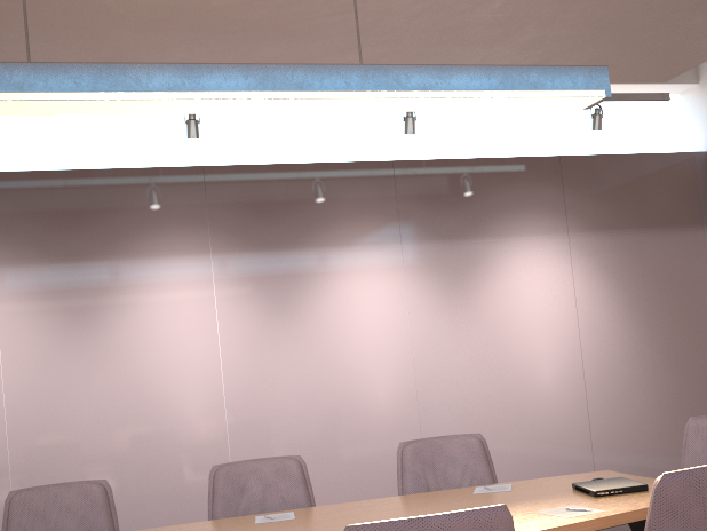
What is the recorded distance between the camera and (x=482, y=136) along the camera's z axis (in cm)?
905

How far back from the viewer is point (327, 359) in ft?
26.4

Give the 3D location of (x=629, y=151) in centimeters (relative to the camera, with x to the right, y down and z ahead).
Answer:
(260, -107, 947)

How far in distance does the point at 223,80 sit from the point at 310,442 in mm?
4583

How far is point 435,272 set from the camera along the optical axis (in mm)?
8402

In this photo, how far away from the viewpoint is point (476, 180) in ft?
28.3

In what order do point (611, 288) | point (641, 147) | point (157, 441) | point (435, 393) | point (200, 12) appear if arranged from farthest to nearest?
1. point (641, 147)
2. point (611, 288)
3. point (435, 393)
4. point (157, 441)
5. point (200, 12)

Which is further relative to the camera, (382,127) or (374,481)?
(382,127)

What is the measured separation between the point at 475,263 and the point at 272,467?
12.6 ft

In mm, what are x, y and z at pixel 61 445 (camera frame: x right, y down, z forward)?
(-2104, 1303, 7410)

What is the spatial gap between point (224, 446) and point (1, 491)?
1590 mm

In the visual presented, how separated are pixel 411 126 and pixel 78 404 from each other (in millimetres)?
3137

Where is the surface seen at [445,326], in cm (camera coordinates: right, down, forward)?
(76, 51, 836)

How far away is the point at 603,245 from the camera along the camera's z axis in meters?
8.89

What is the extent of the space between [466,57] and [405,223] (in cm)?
259

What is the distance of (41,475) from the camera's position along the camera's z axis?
24.1 feet

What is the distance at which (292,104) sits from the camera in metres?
3.99

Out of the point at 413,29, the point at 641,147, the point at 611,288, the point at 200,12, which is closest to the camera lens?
the point at 200,12

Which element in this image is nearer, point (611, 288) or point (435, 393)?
point (435, 393)

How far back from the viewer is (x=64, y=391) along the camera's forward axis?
7.47 metres

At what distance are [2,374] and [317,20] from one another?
3801 mm

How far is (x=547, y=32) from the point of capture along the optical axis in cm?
561
